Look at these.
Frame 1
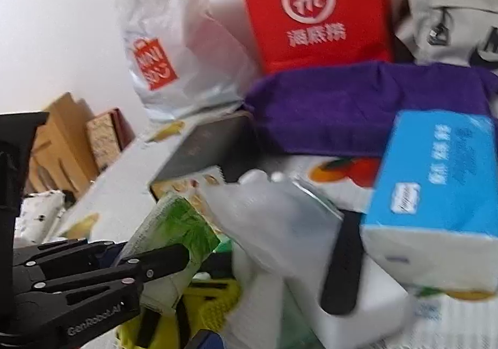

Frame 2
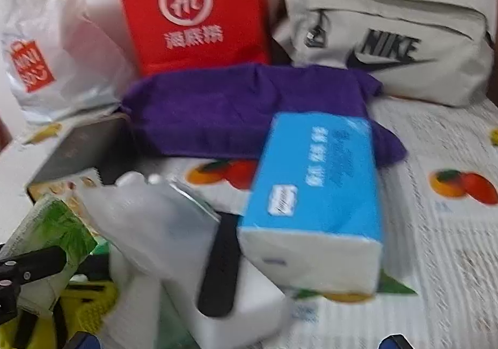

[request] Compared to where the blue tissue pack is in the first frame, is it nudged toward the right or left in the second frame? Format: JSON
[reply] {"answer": "left"}
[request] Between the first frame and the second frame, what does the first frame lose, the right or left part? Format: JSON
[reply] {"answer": "right"}
